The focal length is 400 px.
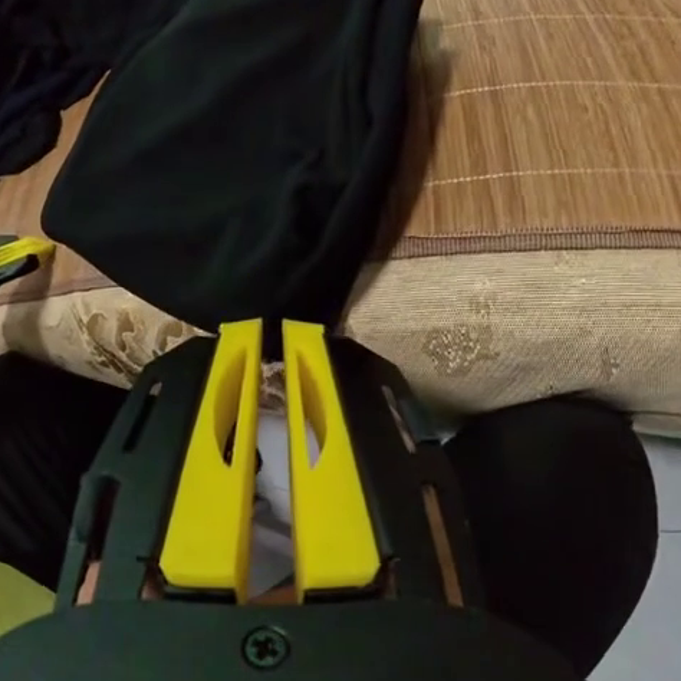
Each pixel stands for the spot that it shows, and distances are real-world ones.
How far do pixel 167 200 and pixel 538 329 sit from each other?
241 mm

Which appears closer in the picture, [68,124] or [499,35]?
[499,35]

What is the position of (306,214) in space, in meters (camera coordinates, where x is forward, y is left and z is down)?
(0.207, 0.017, -0.067)

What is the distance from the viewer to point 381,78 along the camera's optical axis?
18.7 centimetres

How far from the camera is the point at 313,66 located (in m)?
0.209

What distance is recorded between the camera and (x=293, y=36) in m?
0.207

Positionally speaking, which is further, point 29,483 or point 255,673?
point 29,483

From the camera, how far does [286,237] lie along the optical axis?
0.673 feet

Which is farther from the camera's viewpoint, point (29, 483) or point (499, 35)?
point (29, 483)

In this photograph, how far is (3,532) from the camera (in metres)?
0.285

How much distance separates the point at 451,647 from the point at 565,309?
0.181 metres

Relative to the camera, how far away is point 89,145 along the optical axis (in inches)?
10.09

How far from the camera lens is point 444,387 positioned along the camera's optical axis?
234 millimetres

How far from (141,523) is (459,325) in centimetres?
18.4

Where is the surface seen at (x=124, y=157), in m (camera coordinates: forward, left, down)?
(0.250, 0.157, -0.139)

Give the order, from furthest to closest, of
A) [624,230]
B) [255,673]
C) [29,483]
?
[29,483]
[624,230]
[255,673]

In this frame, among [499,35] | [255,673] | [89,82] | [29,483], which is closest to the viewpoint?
[255,673]

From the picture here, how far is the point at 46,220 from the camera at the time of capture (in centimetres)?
27.4

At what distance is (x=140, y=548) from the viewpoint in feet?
0.186

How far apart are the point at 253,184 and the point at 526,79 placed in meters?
0.185

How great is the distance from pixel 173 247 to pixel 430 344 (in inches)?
6.77

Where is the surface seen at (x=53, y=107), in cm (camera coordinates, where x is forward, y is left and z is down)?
(42.7, 40.6, -35.1)

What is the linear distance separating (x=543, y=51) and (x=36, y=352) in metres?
0.579
